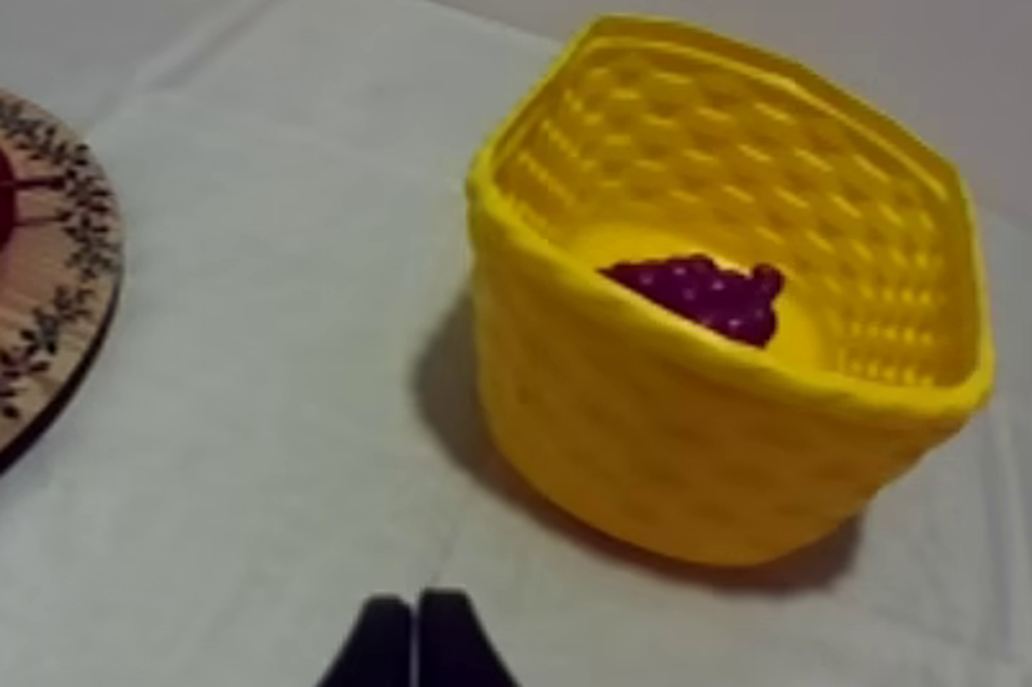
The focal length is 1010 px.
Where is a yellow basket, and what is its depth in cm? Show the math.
Position in the image: (667, 464)
Edges: (487, 138), (920, 458)
Apparent size = sqrt((920 - 487)^2 + (458 - 138)^2) = 538 px
Physical size: about 16.7 cm
Distance from the camera = focal length * physical size / apparent size = 1010 * 16.7 / 538 = 31.4 cm
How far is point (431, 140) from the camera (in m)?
0.50
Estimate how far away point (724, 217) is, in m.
0.46
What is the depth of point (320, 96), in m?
0.51
